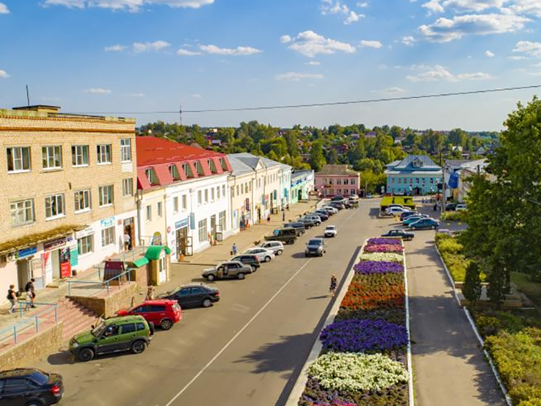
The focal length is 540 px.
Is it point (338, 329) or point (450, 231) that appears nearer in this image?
point (338, 329)

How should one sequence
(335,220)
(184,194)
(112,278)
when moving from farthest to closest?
(335,220) → (184,194) → (112,278)

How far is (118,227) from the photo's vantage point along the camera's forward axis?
3522cm

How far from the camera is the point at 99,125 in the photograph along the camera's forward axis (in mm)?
33360

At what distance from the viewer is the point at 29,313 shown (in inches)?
990

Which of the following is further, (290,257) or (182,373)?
(290,257)

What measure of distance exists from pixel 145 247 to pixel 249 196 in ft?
90.1

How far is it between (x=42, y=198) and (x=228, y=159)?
34304 millimetres

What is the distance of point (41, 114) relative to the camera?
2867cm

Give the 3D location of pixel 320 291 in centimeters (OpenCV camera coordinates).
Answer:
(304, 538, 3301)

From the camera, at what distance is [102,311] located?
27.6 m

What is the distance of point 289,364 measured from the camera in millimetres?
21211

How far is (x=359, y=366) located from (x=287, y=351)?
4.54 meters

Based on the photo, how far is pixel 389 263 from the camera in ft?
120

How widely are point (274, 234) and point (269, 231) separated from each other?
5.48 metres

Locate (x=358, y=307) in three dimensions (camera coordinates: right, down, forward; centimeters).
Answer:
(432, 508, 2632)

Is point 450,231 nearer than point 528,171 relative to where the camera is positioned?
No

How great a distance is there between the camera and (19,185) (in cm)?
2723

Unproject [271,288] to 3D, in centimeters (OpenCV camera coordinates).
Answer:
(7, 538, 3435)

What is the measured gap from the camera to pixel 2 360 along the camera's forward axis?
20.6 m

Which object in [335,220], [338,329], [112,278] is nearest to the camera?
[338,329]

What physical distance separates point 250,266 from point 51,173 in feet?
48.7

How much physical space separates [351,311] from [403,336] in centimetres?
428
